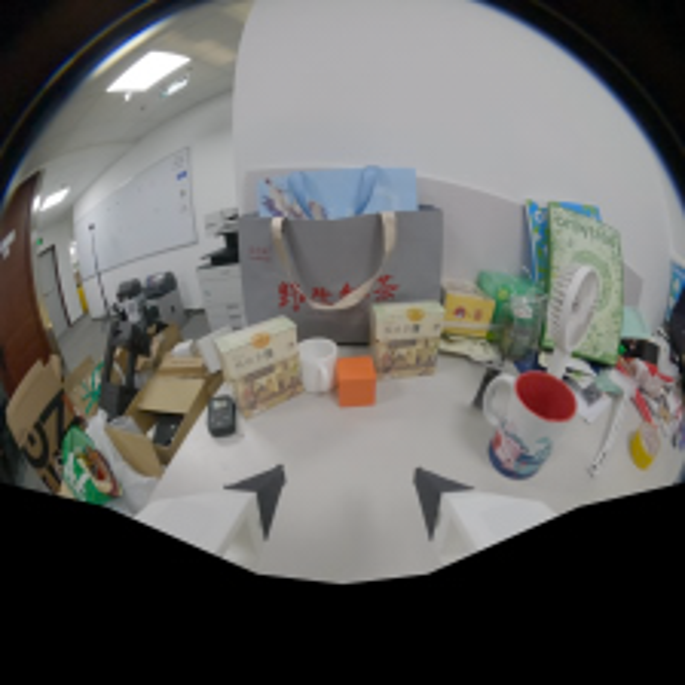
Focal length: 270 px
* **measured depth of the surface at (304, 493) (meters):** 0.239
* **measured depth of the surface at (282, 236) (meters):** 0.336
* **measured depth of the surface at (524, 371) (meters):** 0.383
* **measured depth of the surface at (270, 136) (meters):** 0.398
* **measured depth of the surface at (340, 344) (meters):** 0.502
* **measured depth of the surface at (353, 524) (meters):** 0.207
